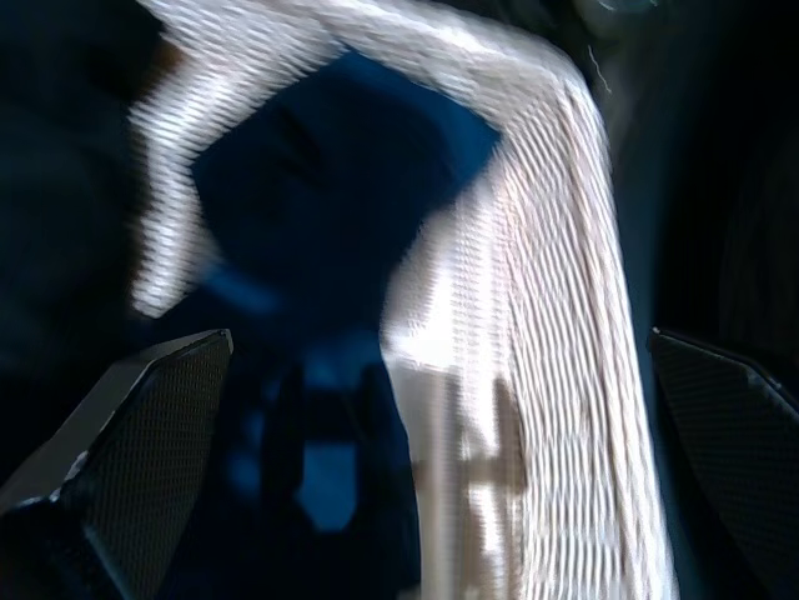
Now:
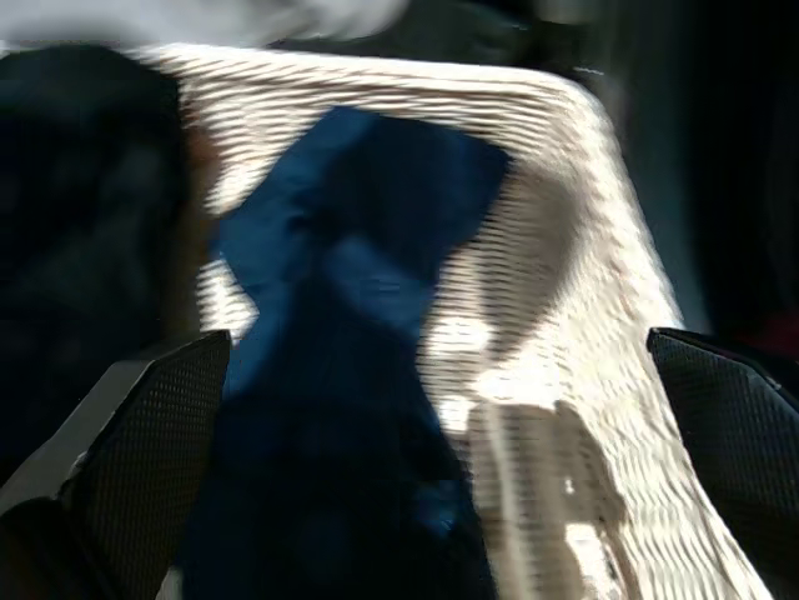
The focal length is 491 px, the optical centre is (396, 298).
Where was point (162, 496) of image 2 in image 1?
on the gripper
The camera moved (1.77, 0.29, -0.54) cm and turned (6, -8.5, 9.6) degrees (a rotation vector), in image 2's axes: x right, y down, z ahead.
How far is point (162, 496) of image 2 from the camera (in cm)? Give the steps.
In image 1: it moves with the camera, so can't triangulate
Estimated depth ≈ 7.8 cm
